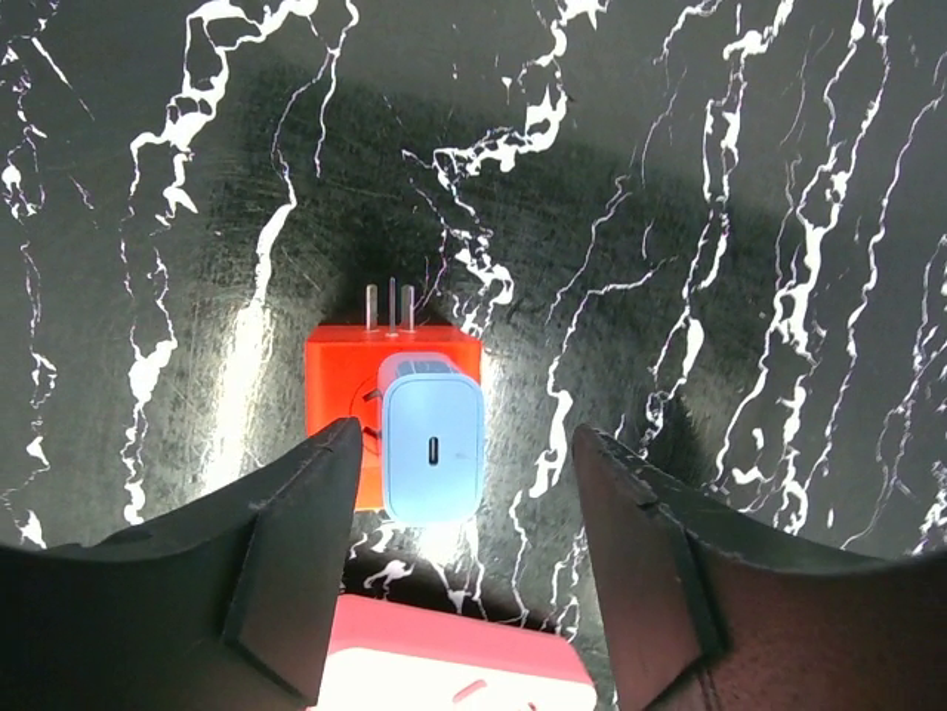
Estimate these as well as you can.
Check the distance from my fingertips to the plug. I need it in cm. Just the number.
Answer: 6.0
